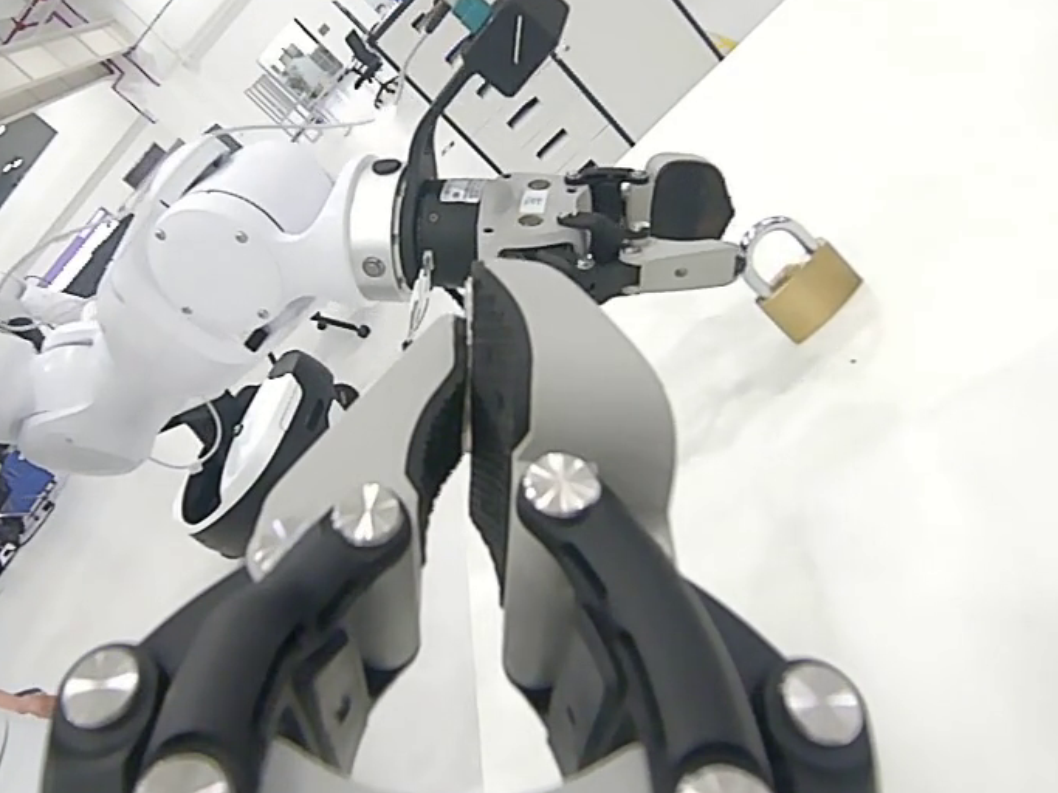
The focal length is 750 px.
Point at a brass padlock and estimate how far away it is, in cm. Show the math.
Position in the image: (812, 288)
Endpoints: (759, 305), (823, 241)
Span in the image = √((823 - 759)² + (305 - 241)²) = 91 px
Physical span ≈ 4.2 cm
Depth = focal length × physical span / span in the image = 750 × 4.2 / 91 = 34.6 cm
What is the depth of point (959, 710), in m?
0.213
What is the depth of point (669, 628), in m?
0.072
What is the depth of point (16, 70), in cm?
560.6
